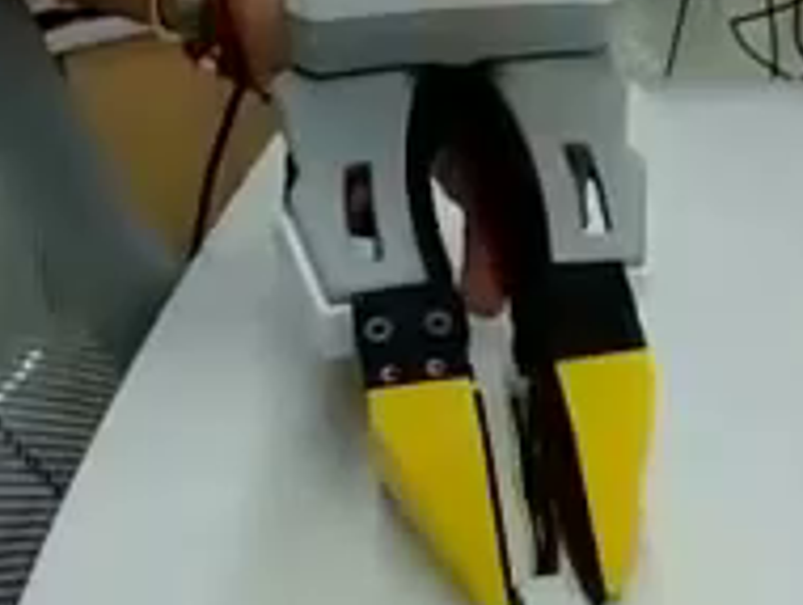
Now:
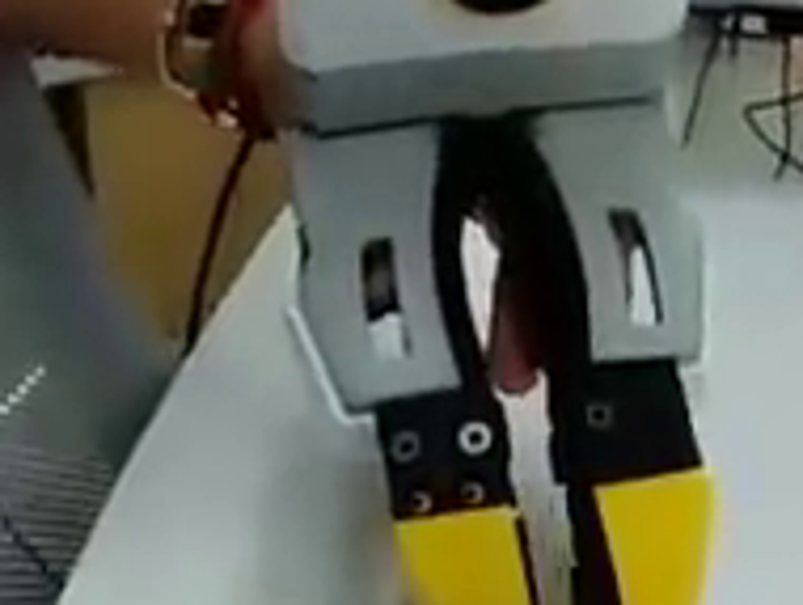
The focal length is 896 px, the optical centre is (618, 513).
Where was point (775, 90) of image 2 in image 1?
[759, 4]
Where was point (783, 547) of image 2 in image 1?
[796, 387]
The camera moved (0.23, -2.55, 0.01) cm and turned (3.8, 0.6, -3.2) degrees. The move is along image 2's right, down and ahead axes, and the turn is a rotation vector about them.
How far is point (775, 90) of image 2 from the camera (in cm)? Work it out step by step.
In image 1: (759, 4)
Lens distortion: too large to triangulate
Depth by eye ≈ 91.7 cm
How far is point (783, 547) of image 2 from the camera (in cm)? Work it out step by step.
In image 1: (796, 387)
Lens distortion: small
Corrected for the turn = (796, 387) rotated by (-3.8, -0.6, 3.2) degrees = (790, 457)
Shift in y = 457 - 547 = -90 px
Pixels from centre = 457 - 513 = -56 px
Depth = (focal length * move down - pixels from centre * move ahead) / shift = (896 * (-2.55) - (-56) * 0.01) / (-90) = (-2284.8 - (-0.56)) / (-90) = -2284.24 / (-90) = 25.4 cm
